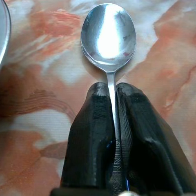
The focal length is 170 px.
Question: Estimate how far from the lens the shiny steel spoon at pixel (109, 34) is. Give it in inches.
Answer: 5.0 in from the camera.

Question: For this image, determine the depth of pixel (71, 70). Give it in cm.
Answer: Close to 11.7 cm.

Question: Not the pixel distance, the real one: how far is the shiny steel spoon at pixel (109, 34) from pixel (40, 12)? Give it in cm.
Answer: Approximately 8.0 cm.

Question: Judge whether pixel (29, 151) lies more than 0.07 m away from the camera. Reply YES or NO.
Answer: YES

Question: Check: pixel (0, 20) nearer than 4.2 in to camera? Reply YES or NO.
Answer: YES

